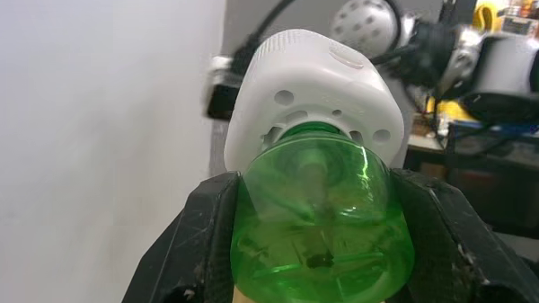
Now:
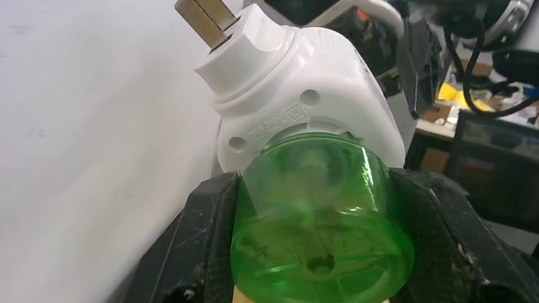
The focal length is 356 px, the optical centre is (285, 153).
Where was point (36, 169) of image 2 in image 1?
[9, 236]
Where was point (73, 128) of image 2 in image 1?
[48, 187]
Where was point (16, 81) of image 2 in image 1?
out of view
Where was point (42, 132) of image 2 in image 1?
[14, 197]
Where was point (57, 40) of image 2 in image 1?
[25, 101]
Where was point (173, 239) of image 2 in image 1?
on the gripper
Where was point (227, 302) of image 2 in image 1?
on the gripper
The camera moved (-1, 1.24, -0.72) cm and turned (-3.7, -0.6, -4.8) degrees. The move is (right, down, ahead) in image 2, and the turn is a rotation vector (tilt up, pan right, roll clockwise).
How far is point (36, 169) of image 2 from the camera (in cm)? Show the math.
In image 1: (9, 236)
Lens distortion: too large to triangulate
Depth by eye ≈ 22.9 cm
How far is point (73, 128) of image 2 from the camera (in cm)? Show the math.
In image 1: (48, 187)
Lens distortion: small
Corrected for the turn = (48, 187) rotated by (3.7, 0.6, 4.8) degrees = (53, 144)
Shift in x = 53 - 73 = -20 px
Pixels from centre = 53 - 285 = -232 px
Depth = (focal length * move right - pixels from centre * move ahead) / shift = (356 * (-1) - (-232) * (-0.72)) / (-20) = (-356 - 167.04) / (-20) = -523.04 / (-20) = 26.2 cm
